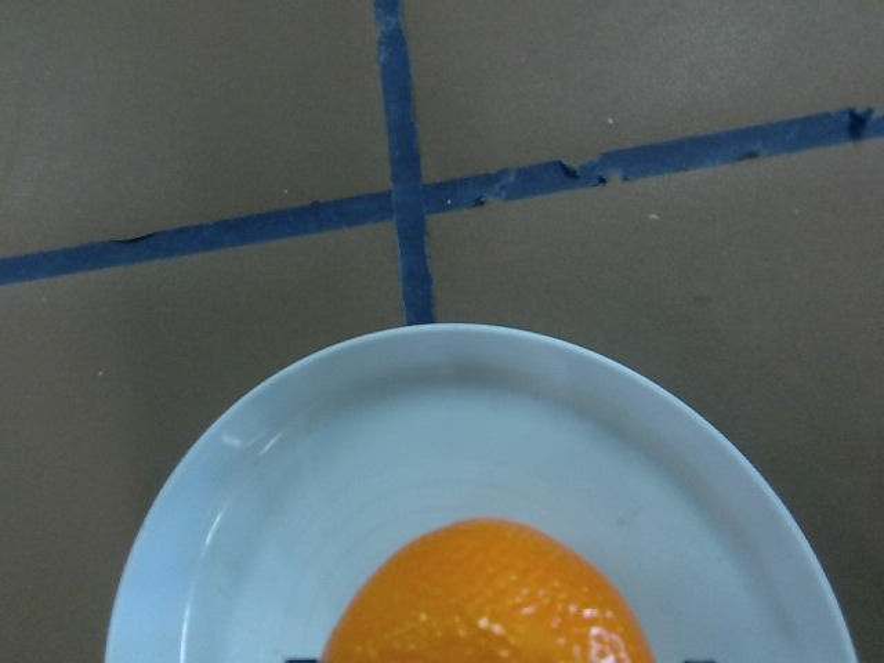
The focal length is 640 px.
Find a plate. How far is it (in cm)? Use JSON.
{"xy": [413, 428], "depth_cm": 18.3}
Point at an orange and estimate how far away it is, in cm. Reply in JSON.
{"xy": [484, 597], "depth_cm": 13.4}
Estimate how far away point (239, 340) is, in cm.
20.3
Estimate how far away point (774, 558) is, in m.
0.152
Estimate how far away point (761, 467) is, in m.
0.166
